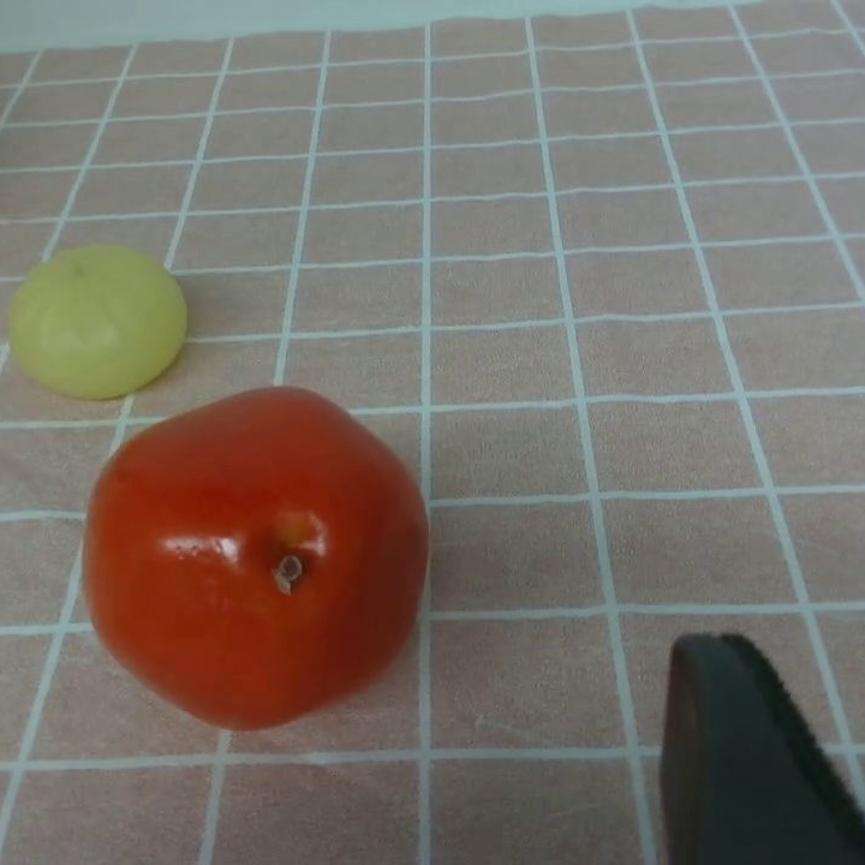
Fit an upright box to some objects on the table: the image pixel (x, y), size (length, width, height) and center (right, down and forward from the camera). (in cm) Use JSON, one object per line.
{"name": "red tomato", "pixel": [257, 559], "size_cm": [6.5, 6.4, 7.4], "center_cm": [-3.8, 3.7, 24.8]}

